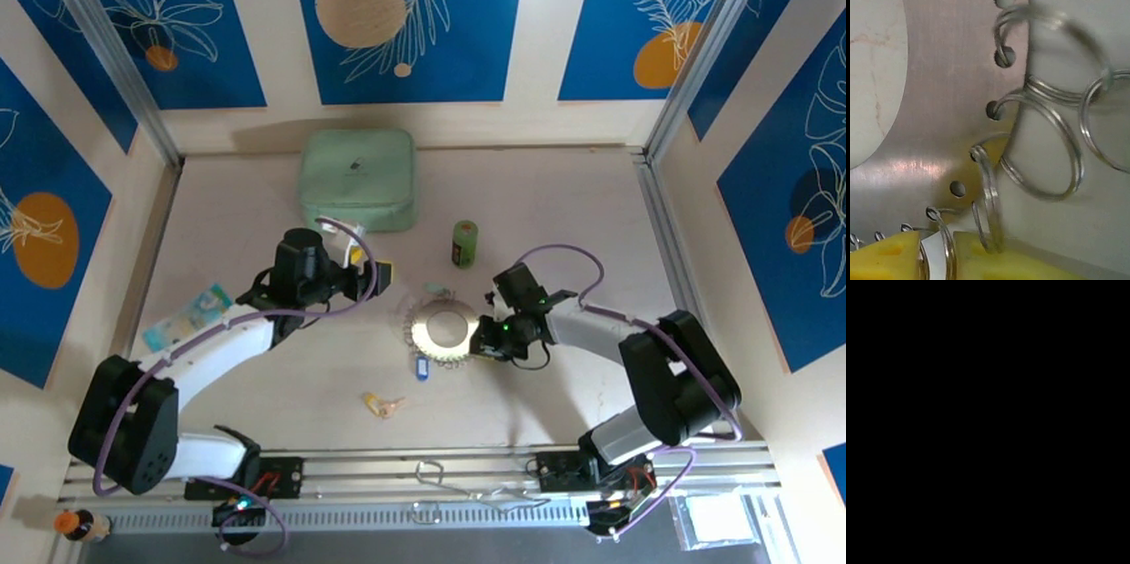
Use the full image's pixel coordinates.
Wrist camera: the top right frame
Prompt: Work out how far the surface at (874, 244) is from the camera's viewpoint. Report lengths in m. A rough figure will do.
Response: Somewhere near 0.08 metres.

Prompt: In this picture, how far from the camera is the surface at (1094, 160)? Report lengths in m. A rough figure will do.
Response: It's 0.08 metres away.

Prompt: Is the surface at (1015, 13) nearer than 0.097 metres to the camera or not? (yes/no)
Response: Yes.

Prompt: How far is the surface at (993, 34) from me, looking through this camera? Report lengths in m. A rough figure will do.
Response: Its depth is about 0.07 metres.

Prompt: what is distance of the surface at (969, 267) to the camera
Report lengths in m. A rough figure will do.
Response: The depth is 0.07 metres.

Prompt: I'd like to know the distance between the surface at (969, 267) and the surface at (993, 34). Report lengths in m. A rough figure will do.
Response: The distance is about 0.05 metres.

